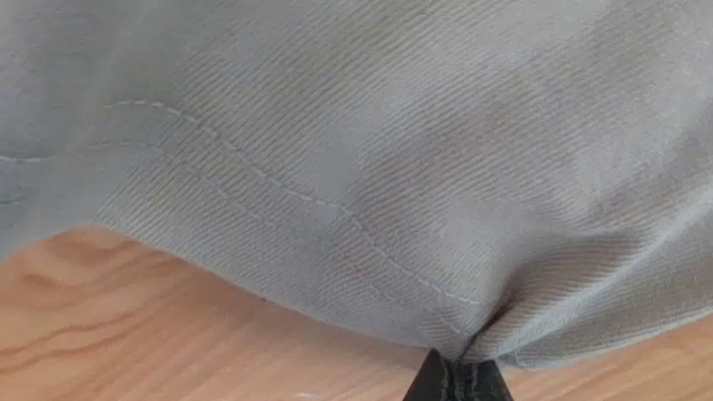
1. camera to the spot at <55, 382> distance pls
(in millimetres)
The camera is separated from the spot at <55, 382> by 153 millimetres.
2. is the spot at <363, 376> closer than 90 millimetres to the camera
no
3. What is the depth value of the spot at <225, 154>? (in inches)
In camera coordinates, the spot at <225, 154> has a depth of 4.4 inches.
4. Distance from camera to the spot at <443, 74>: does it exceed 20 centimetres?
no
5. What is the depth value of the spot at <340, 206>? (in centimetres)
In camera coordinates, the spot at <340, 206> has a depth of 11.7 centimetres.
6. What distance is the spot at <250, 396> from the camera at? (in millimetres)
The distance between the lens and the spot at <250, 396> is 156 millimetres.
